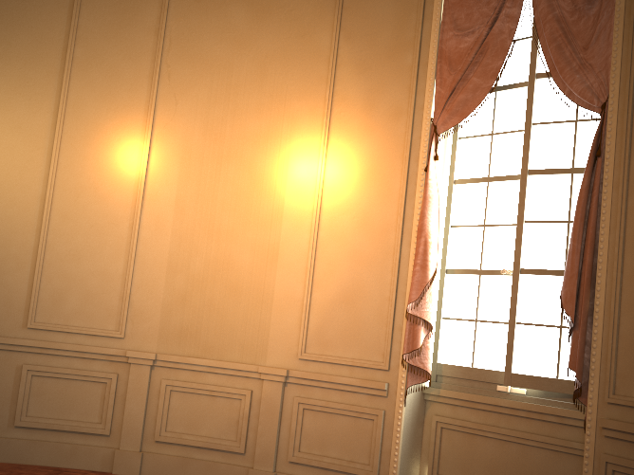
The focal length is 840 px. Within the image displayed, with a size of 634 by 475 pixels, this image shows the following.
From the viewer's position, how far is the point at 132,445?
6.07 m

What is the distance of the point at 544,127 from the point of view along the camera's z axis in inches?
207

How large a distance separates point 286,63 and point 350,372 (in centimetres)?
234

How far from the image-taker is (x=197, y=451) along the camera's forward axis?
6.06m

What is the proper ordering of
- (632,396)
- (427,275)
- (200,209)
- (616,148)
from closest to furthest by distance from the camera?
(632,396) → (616,148) → (427,275) → (200,209)

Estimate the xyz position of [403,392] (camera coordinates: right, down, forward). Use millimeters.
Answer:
(568, 1019, 5526)

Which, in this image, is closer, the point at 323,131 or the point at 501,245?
the point at 501,245

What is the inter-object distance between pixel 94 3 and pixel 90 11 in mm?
74

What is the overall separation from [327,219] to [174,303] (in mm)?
1312

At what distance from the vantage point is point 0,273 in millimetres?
6118

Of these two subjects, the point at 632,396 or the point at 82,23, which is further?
the point at 82,23

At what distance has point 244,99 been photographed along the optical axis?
20.8 ft

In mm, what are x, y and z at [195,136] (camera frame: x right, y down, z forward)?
(-918, -770, 6365)

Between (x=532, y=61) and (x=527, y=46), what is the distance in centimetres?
25

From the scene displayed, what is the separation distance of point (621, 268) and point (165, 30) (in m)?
3.84

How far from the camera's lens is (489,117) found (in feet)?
18.7

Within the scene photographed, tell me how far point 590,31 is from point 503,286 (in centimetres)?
164

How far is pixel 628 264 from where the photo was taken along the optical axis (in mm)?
4471

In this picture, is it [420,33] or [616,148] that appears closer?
[616,148]

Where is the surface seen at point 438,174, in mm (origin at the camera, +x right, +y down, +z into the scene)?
(844, -434, 5845)

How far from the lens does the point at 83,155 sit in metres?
6.32

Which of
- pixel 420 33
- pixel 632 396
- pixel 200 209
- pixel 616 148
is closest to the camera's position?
pixel 632 396

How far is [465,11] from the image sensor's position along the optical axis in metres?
5.68
